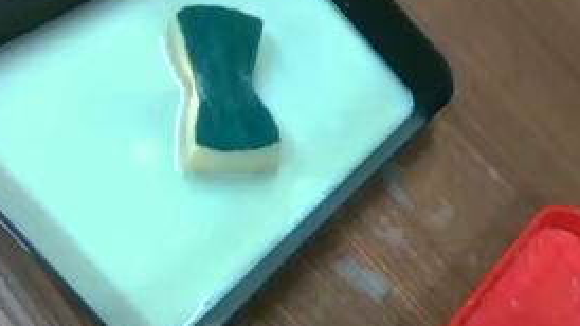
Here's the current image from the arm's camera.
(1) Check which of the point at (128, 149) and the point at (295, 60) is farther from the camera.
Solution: The point at (295, 60).
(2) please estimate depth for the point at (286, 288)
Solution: 382 millimetres.
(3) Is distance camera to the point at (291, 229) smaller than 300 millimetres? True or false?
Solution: False.
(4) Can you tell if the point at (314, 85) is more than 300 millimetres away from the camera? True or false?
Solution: True.
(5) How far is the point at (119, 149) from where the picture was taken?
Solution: 374 millimetres.
